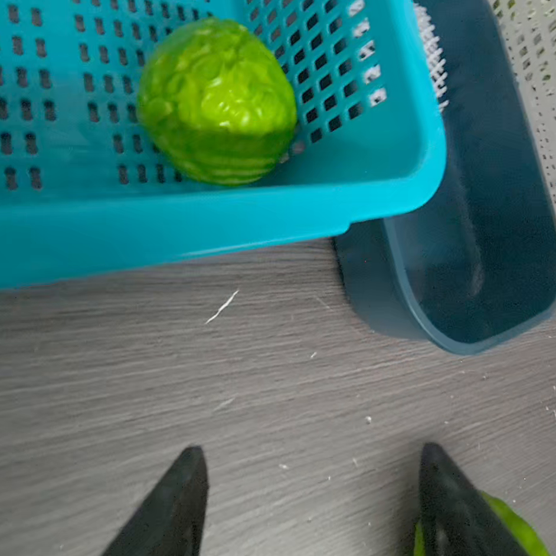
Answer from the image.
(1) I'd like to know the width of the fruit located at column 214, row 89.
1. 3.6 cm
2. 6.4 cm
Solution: 2
